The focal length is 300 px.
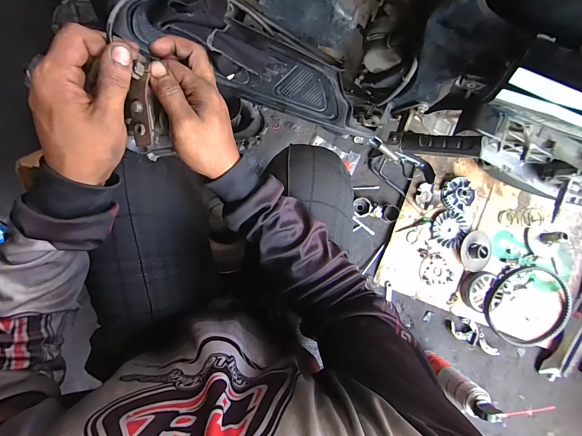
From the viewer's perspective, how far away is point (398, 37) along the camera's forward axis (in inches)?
17.74

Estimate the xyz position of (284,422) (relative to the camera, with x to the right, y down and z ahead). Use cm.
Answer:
(-0.5, 15.2, 22.4)

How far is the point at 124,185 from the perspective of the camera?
370mm

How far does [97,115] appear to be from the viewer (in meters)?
0.247

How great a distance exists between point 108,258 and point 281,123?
0.569m

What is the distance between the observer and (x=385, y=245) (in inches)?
33.76

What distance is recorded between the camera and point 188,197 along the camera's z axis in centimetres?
44.2

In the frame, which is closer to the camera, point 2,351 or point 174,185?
point 2,351

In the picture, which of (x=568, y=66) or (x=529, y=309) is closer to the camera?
(x=568, y=66)

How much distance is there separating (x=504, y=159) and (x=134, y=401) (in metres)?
0.794

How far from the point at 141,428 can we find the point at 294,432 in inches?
4.19

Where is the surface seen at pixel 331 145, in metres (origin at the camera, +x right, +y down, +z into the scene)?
(0.112, -0.203, 0.839)

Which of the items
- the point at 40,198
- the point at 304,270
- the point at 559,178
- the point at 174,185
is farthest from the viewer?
the point at 559,178

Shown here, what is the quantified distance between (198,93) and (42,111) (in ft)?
0.410

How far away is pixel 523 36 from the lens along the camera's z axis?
291mm

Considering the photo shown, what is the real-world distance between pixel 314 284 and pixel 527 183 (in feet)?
2.073

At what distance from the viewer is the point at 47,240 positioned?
26.7cm

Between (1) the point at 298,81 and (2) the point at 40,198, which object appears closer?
(2) the point at 40,198

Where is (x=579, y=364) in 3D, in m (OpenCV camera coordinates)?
(0.851, 0.434, 0.887)

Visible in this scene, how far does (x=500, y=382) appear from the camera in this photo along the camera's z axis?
893mm

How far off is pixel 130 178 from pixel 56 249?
0.124m

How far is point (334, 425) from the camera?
0.731 ft

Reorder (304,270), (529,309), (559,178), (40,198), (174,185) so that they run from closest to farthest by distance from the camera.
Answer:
(40,198) < (304,270) < (174,185) < (559,178) < (529,309)
